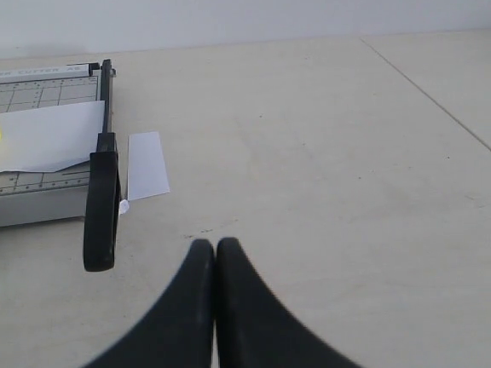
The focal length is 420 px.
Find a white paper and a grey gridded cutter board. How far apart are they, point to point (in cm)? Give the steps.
White paper: pixel (147, 173), depth ≈ 41.8 cm
Grey gridded cutter board: pixel (7, 198), depth ≈ 33.9 cm
Difference in the image plane ≈ 10.0 cm
Depth difference = 41.8 − 33.9 = 7.9 cm
Total distance = √(difference in the image plane² + depth difference²) = √(10.0² + 7.9²) = 12.7 cm
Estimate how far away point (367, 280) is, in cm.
31.6
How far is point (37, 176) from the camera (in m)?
0.358
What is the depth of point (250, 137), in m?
0.467
